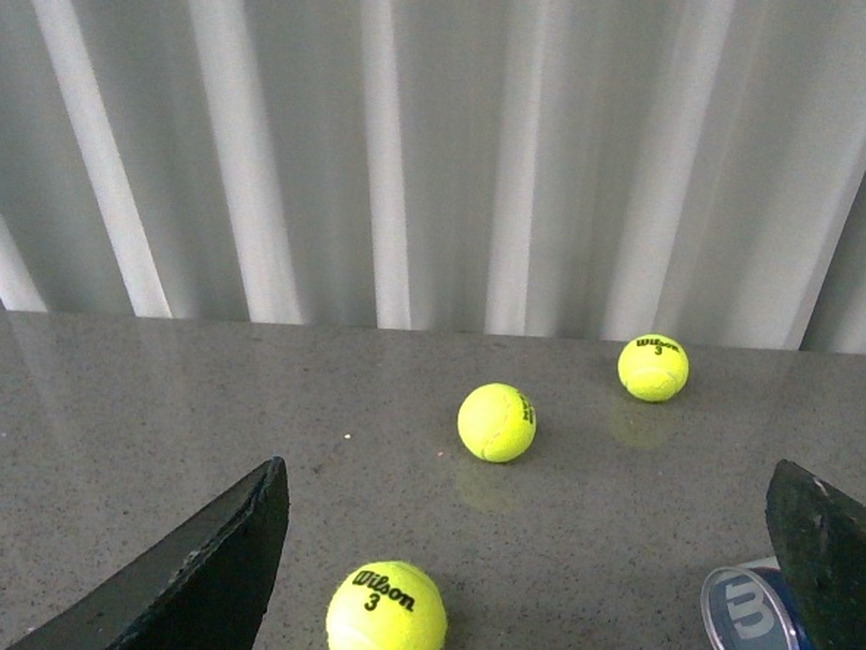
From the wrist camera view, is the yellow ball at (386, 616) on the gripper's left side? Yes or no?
yes
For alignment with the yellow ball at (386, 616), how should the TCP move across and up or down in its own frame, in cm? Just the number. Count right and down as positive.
-5.3, 20.8
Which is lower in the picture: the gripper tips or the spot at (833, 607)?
the spot at (833, 607)
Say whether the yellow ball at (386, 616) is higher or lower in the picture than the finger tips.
lower
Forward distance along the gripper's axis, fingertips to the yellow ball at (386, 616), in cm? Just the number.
12.6
